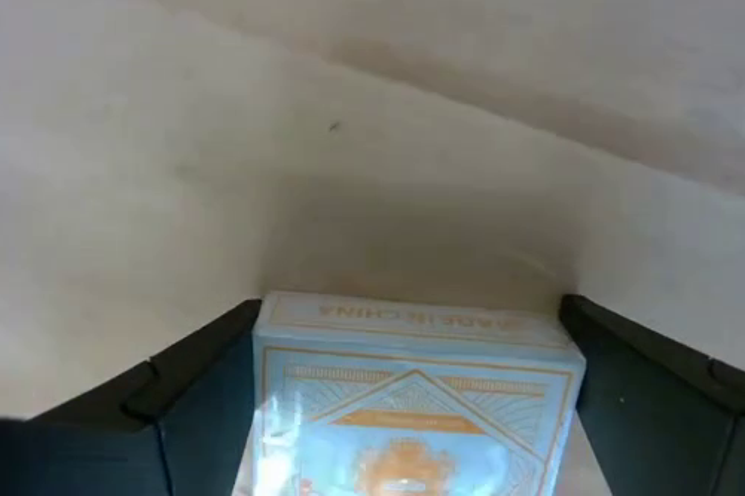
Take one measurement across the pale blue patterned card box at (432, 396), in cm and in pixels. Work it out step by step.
Actual span ≈ 5.8 cm
Edges: (258, 394), (575, 398)
Span in pixels = √((575 − 258)² + (398 − 394)²) = 317 px
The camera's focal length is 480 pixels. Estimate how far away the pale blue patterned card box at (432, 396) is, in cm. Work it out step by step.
Depth = focal length × actual span / span in pixels = 480 × 5.8 / 317 = 8.8 cm
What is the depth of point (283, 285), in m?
0.101
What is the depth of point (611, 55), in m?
0.085
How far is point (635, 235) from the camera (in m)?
0.095
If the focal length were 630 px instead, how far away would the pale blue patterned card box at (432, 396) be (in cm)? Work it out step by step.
Depth = focal length × actual span / span in pixels = 630 × 5.8 / 317 = 11.5 cm
